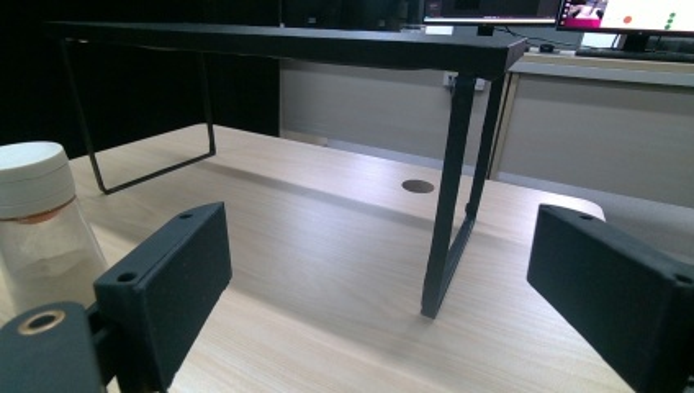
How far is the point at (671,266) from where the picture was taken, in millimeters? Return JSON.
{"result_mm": 73}
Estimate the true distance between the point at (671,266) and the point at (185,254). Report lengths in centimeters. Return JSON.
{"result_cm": 9.9}
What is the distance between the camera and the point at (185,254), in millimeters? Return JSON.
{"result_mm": 69}
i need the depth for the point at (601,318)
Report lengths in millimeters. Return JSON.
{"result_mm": 84}
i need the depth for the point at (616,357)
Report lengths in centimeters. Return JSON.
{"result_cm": 8.0}
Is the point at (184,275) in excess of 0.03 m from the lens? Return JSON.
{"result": true}
